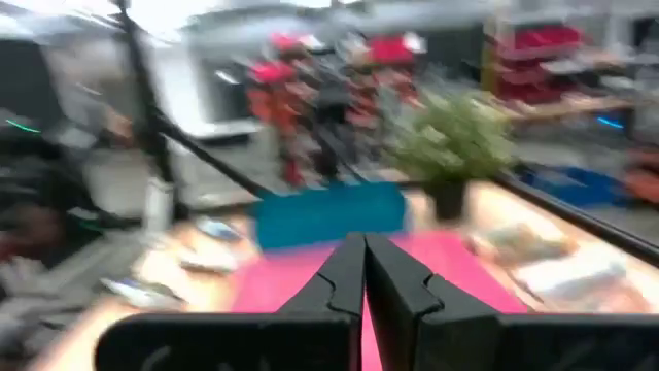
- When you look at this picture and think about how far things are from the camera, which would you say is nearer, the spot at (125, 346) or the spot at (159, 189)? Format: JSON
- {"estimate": "spot at (125, 346)"}
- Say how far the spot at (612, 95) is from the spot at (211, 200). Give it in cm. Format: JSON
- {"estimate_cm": 341.6}
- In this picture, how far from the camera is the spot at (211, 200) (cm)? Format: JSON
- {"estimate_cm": 81.3}
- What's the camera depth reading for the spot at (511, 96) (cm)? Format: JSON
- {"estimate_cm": 324.7}
